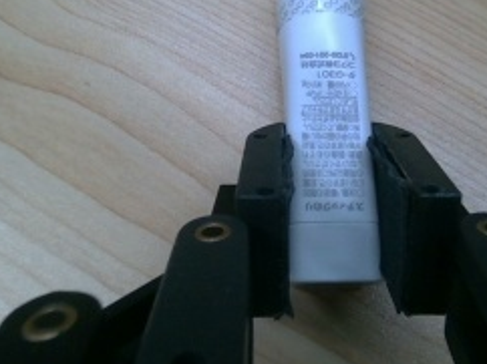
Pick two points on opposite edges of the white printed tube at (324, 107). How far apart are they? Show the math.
True size ≈ 1.6 cm
Edges: (285, 110), (366, 105)
Apparent size = √((366 - 285)² + (110 - 105)²) = 81 px
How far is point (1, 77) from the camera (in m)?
0.123
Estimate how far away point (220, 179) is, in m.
0.113
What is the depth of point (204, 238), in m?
0.065
